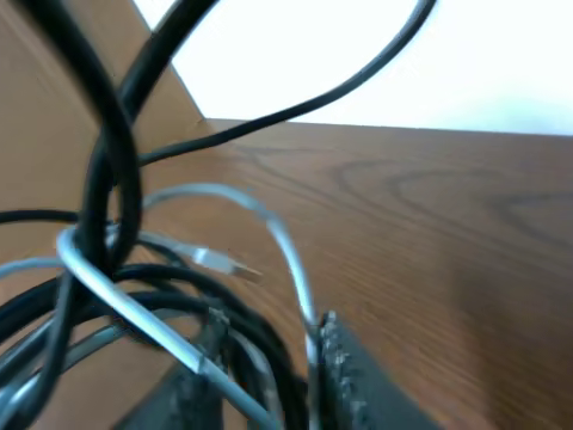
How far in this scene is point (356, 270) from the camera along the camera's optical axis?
0.363 meters

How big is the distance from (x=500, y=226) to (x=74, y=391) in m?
0.447

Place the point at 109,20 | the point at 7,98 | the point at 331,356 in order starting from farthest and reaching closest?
the point at 109,20 > the point at 7,98 > the point at 331,356

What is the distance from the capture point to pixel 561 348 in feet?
0.813

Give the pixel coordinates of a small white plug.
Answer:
(227, 262)

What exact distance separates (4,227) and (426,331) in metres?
0.790

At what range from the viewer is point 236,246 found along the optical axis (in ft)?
1.540

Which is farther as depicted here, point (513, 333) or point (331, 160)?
point (331, 160)

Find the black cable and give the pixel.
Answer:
[111,179]

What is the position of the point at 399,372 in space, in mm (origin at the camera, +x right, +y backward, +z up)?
(79, -277, -110)

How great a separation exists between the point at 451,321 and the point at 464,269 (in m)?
0.050

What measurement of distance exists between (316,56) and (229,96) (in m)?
0.284

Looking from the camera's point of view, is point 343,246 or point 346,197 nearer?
point 343,246

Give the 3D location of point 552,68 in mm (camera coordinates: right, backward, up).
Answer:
(231, -348, 127)

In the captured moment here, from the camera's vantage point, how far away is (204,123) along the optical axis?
0.880m

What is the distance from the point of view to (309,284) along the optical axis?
1.226ft

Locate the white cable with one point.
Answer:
(129, 303)

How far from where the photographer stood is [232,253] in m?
0.463

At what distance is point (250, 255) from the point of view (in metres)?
0.446

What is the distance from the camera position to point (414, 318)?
30.3 cm
